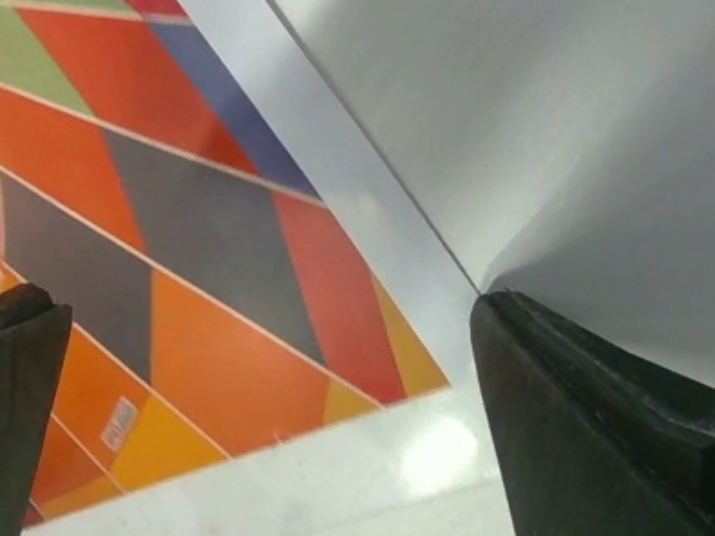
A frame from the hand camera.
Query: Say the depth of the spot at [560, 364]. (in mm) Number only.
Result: 112
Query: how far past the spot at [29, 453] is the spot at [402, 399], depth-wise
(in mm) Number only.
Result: 47
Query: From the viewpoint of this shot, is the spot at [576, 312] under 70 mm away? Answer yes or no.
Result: no
